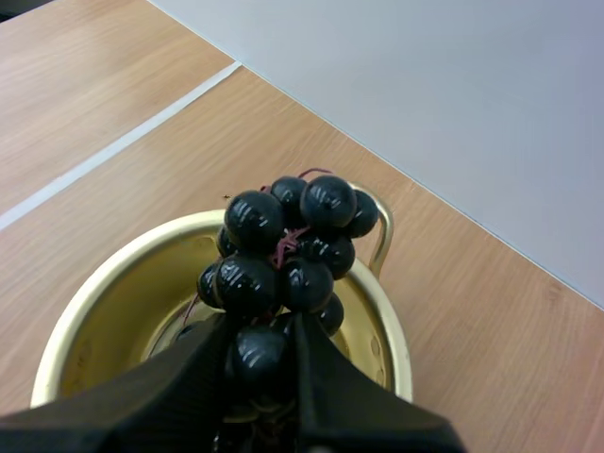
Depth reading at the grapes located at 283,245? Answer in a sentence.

The grapes located at 283,245 sits 127 millimeters from the camera.

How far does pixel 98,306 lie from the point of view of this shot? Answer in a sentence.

The distance between the lens and pixel 98,306 is 175 millimeters.

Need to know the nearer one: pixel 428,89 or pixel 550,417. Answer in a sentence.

Checking pixel 428,89 against pixel 550,417, the one with less depth is pixel 550,417.

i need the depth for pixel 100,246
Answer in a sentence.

The distance between the lens and pixel 100,246 is 262 millimeters.

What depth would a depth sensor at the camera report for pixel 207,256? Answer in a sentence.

The z-distance from the camera to pixel 207,256 is 211 millimeters.

